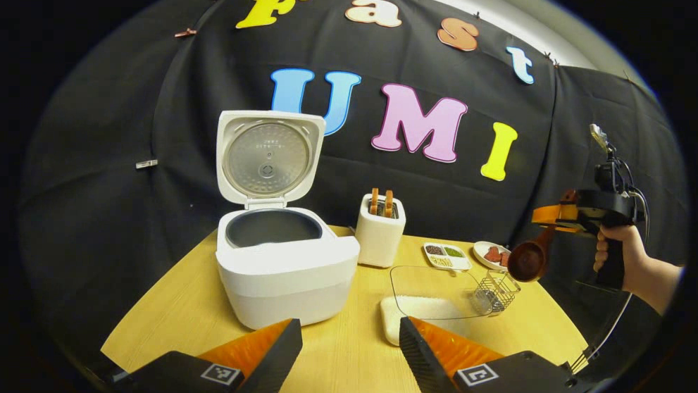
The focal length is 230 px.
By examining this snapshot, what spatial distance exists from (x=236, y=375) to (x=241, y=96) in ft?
2.997

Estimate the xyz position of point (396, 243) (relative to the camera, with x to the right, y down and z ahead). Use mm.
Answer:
(124, 137, 567)

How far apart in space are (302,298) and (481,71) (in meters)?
1.061

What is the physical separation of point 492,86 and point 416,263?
862mm

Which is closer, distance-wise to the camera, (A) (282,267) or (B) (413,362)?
(B) (413,362)

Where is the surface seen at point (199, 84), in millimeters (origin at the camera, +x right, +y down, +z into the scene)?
(-579, -525, 638)

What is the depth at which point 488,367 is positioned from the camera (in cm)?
5.4

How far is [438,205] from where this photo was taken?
0.876 metres

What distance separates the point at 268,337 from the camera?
10.2cm

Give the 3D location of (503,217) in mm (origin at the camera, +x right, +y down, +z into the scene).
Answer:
(738, 94, 891)

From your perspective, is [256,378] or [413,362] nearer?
[256,378]

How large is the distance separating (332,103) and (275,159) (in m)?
0.400

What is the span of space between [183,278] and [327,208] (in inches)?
23.17

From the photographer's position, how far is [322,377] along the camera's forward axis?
0.240m

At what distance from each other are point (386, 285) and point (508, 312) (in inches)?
14.28

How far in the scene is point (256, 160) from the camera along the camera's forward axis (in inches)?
18.56

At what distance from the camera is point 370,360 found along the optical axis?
0.286 metres

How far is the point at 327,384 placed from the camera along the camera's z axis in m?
0.225

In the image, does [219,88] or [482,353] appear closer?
[482,353]

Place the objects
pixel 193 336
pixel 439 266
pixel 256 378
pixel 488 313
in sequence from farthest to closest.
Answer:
1. pixel 439 266
2. pixel 488 313
3. pixel 193 336
4. pixel 256 378

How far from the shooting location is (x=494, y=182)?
2.752 feet

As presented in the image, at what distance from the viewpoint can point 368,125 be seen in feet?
2.566

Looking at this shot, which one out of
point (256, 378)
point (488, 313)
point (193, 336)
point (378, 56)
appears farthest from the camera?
point (378, 56)
